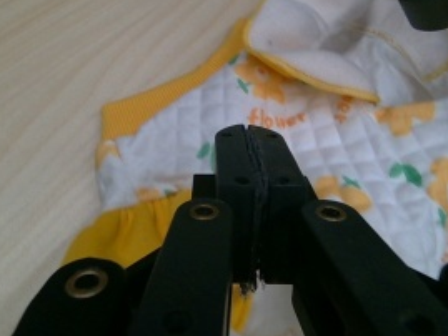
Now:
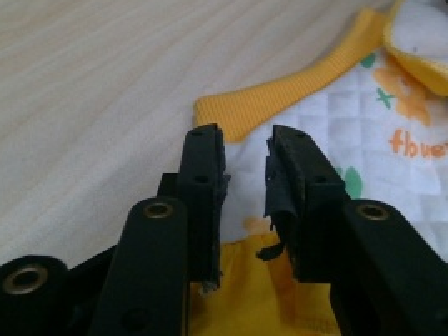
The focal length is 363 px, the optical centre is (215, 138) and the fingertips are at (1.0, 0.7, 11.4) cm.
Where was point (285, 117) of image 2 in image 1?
[168, 110]
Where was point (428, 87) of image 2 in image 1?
[281, 73]
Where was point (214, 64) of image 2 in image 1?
[119, 76]
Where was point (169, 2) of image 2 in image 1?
[80, 31]
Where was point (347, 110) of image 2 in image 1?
[214, 99]
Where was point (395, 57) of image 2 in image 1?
[252, 53]
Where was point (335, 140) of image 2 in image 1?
[205, 123]
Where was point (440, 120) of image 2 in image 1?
[293, 98]
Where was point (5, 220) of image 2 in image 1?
out of view
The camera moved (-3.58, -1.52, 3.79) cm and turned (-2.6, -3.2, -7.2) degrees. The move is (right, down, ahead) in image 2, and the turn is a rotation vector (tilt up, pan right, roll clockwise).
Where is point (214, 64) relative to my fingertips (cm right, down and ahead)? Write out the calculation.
Same point in image 1: (119, 76)
Lens distortion: small
Corrected for the turn = (119, 76) rotated by (2.6, 3.2, 7.2) degrees = (149, 50)
Shift in x = 149 − 214 = -65 px
Pixels from centre = 149 − 215 = -66 px
Depth = (focal length × move right − pixels from centre × move ahead) / shift = (363 × (-3.58) − (-66) × 3.79) / (-65) = (-1299.54 − (-250.14)) / (-65) = -1049.4 / (-65) = 16.1 cm
Right of the camera = (x − centre x) × depth / focal length = (214 − 215) × 16.1 / 363 = 0.0 cm
Down from the camera = (y − centre y) × depth / focal length = (64 − 138) × 16.1 / 363 = -3.3 cm
Offset = (right, down, depth) − fingertips = (0.0, -3.3, 16.1) − (1.0, 0.7, 11.4) = (-1.0, -4.0, 4.7) cm
Between the fingers? no
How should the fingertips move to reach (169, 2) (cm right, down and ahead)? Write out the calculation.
Same point in image 1: (80, 31)
Lens distortion: small
Corrected for the turn = (80, 31) rotated by (2.6, 3.2, 7.2) degrees = (116, 0)
Shift in x = 116 − 169 = -53 px
Pixels from centre = 116 − 215 = -99 px
Depth = (focal length × move right − pixels from centre × move ahead) / shift = (363 × (-3.58) − (-99) × 3.79) / (-53) = (-1299.54 − (-375.21)) / (-53) = -924.33 / (-53) = 17.4 cm
Right of the camera = (x − centre x) × depth / focal length = (169 − 215) × 17.4 / 363 = -2.2 cm
Down from the camera = (y − centre y) × depth / focal length = (2 − 138) × 17.4 / 363 = -6.5 cm
Offset = (right, down, depth) − fingertips = (-2.2, -6.5, 17.4) − (1.0, 0.7, 11.4) = (-3.2, -7.2, 6.0) cm
Between the fingers? no
